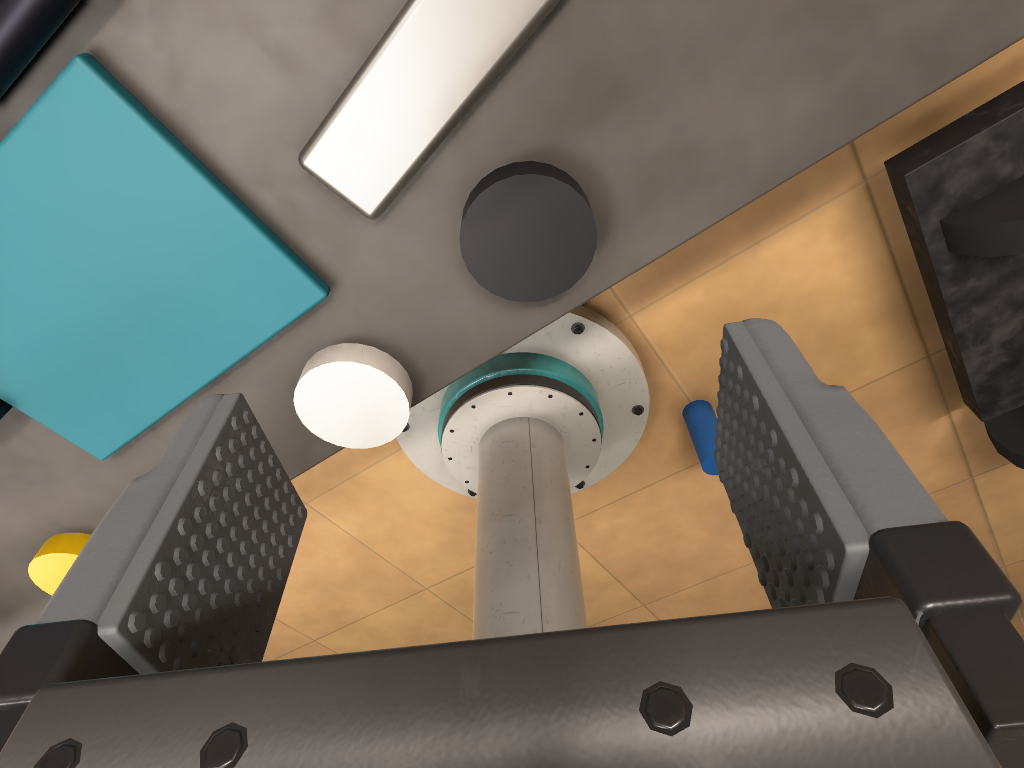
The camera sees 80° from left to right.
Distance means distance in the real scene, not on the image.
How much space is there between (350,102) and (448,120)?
0.033m

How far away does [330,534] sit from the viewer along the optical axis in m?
1.570

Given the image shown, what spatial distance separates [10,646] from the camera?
8.0 centimetres

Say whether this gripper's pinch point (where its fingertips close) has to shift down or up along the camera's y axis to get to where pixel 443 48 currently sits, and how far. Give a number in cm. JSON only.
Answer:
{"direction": "up", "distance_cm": 11.7}

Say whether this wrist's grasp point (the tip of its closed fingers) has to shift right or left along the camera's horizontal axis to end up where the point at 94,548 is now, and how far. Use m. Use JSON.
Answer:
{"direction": "left", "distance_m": 0.060}

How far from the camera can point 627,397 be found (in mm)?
1250

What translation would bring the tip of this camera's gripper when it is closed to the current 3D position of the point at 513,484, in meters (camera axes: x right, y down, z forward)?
(0.007, 0.158, 0.890)

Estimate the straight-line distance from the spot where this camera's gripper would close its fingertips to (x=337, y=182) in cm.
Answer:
13.6

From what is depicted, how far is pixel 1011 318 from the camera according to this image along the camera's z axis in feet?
3.331

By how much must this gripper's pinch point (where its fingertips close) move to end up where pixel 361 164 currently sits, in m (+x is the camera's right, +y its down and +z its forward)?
(-0.049, -0.088, 0.087)

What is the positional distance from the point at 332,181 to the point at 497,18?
0.079m

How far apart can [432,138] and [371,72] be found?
28 millimetres

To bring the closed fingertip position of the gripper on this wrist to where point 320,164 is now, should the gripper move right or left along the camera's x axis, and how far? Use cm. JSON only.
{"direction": "left", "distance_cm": 6.4}

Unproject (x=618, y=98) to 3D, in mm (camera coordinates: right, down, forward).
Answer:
(37, -100, 214)

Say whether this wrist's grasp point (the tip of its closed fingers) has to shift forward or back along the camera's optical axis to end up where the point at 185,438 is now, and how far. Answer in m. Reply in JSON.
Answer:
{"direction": "back", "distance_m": 0.019}

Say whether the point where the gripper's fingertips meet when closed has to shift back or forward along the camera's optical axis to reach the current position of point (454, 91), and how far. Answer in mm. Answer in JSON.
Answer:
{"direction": "forward", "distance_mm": 73}

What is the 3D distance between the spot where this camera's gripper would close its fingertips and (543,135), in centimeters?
13.5

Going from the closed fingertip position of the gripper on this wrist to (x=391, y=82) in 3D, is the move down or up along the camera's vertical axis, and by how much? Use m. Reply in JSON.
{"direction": "up", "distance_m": 0.109}

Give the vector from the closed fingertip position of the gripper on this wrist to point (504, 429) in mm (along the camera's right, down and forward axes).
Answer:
(-10, 75, 1004)

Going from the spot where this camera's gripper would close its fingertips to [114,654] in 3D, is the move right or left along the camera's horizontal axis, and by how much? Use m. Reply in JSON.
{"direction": "left", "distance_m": 0.051}
